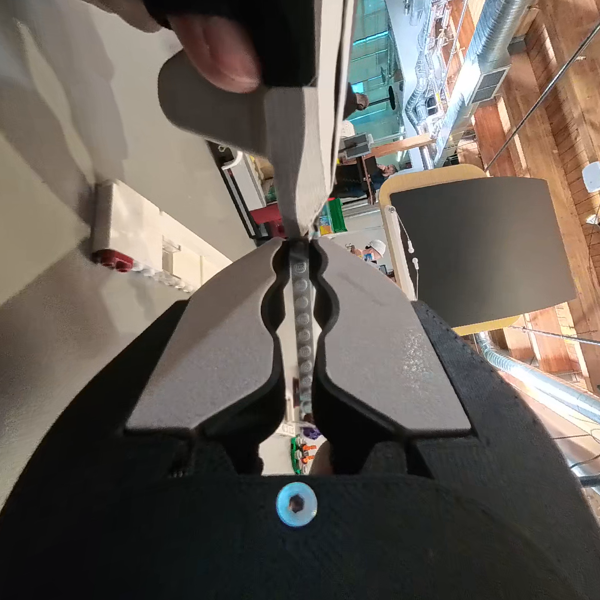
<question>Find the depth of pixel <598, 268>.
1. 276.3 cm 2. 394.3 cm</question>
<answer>2</answer>
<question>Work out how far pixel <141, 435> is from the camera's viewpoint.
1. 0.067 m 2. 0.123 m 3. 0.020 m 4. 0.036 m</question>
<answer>1</answer>
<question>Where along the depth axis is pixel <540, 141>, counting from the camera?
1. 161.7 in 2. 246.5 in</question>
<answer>1</answer>
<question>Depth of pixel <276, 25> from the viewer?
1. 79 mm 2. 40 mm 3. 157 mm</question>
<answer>1</answer>
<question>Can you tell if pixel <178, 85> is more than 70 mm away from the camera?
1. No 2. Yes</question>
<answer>2</answer>
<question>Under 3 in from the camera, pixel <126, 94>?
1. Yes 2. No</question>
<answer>2</answer>
